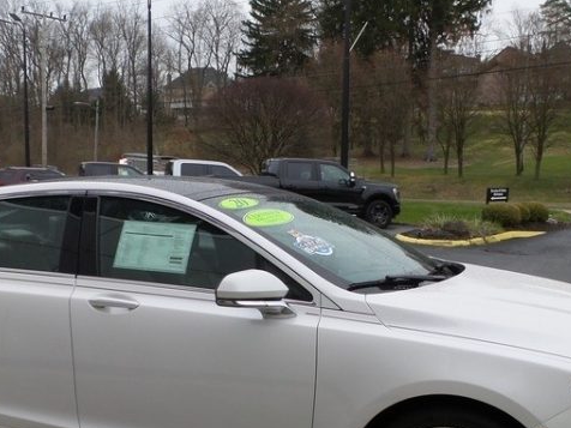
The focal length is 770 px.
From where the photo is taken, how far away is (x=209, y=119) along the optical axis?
128 feet

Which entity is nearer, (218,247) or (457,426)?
(457,426)

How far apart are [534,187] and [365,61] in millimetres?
18609

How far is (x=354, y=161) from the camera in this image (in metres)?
64.0

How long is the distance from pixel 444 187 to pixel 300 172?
94.2 ft

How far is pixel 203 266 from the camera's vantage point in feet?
11.0

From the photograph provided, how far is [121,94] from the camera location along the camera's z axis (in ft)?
246

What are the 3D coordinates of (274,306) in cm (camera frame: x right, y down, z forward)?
(-5, 37, 302)

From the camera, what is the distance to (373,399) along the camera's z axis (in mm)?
2869

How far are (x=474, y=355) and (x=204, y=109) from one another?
128 ft

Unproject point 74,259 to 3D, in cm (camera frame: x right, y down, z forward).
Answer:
(-99, 22, 359)

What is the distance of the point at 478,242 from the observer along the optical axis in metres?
18.2

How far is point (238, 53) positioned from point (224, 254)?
71134mm

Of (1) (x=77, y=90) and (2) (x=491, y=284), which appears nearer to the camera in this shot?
(2) (x=491, y=284)

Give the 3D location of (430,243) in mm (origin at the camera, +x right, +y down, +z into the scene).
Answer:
(3328, 704, 17746)

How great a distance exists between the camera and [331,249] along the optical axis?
352 cm

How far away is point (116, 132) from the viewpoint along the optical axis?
2718 inches

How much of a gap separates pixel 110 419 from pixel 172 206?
99cm

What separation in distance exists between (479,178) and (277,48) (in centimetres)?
2508

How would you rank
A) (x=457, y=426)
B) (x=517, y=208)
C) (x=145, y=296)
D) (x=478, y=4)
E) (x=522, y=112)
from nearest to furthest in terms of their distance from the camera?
(x=457, y=426) → (x=145, y=296) → (x=517, y=208) → (x=522, y=112) → (x=478, y=4)

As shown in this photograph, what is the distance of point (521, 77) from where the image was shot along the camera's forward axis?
4883 centimetres

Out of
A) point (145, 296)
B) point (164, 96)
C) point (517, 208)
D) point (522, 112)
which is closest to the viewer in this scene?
point (145, 296)

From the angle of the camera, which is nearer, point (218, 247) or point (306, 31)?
point (218, 247)
